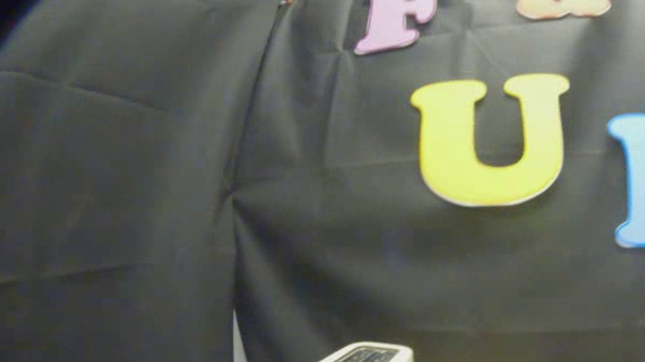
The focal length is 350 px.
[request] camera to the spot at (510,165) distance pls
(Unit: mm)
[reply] 652 mm
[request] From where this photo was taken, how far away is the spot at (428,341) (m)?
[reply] 0.650 m
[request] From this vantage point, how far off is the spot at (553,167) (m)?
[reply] 0.589 m
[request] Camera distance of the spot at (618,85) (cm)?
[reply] 54.9 cm
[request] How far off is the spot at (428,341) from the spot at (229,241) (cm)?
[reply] 59.1 cm
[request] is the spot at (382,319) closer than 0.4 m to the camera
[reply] no
